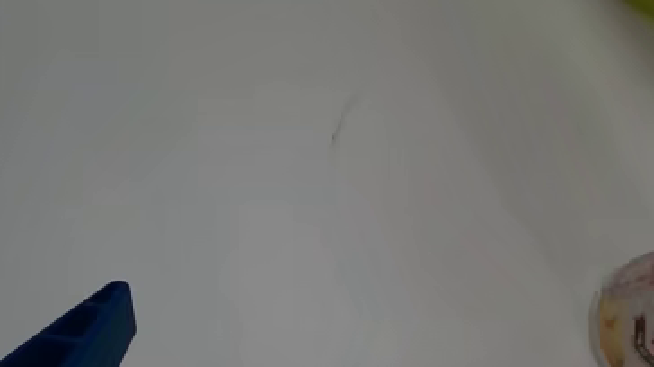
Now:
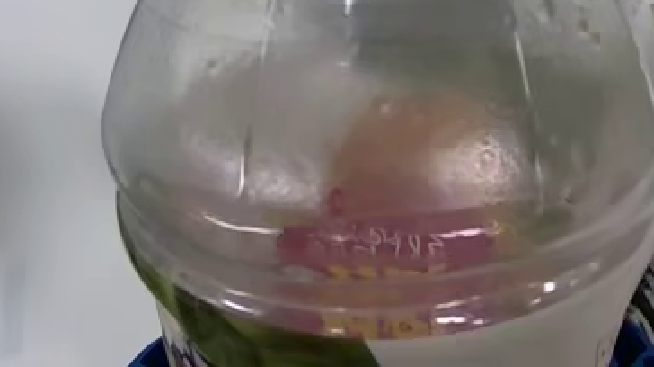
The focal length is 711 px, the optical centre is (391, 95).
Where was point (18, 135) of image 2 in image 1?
out of view
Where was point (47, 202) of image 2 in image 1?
out of view
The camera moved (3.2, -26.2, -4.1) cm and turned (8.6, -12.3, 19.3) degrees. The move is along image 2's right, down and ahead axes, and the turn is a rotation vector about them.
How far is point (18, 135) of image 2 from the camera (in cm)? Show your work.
Match in image 1: out of view, so can't triangulate
Estimated depth ≈ 65.3 cm
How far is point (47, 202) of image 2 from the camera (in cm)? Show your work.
Match in image 1: out of view, so can't triangulate
Estimated depth ≈ 60.3 cm
